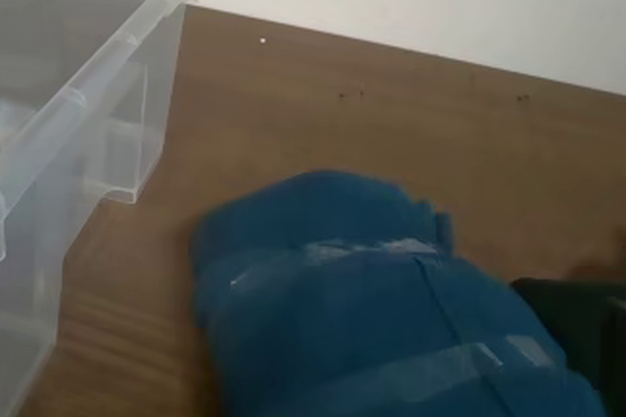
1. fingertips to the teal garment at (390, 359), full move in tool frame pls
right: 5.2 cm, down: 10.2 cm and forward: 9.7 cm
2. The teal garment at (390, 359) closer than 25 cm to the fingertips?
yes
